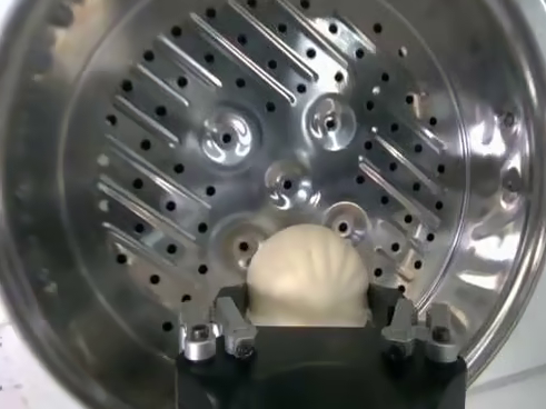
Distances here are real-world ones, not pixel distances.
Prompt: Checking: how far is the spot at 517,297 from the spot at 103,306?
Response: 24.0 cm

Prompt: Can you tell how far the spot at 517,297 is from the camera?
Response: 20.1 cm

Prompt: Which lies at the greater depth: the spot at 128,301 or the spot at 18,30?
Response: The spot at 128,301

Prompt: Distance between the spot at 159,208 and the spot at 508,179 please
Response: 23.0 cm

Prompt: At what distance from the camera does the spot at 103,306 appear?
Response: 21.6 cm

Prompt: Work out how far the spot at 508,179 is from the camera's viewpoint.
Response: 23.2 cm

